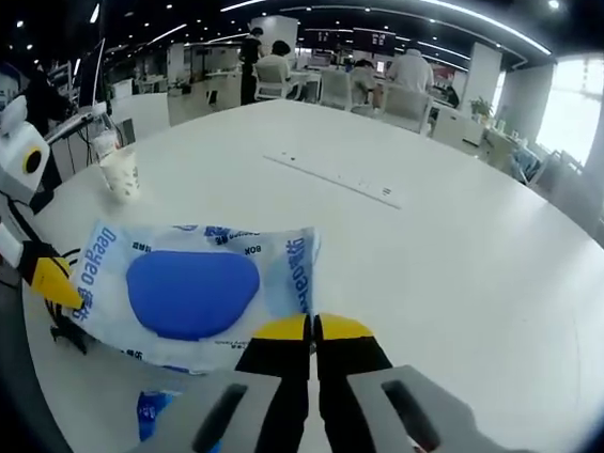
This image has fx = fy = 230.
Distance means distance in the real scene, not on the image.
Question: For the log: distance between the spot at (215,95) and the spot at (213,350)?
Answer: 5468 mm

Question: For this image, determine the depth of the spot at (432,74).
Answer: 1700 mm

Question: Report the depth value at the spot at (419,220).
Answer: 324 mm

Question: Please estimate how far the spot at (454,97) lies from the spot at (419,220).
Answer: 5450 mm

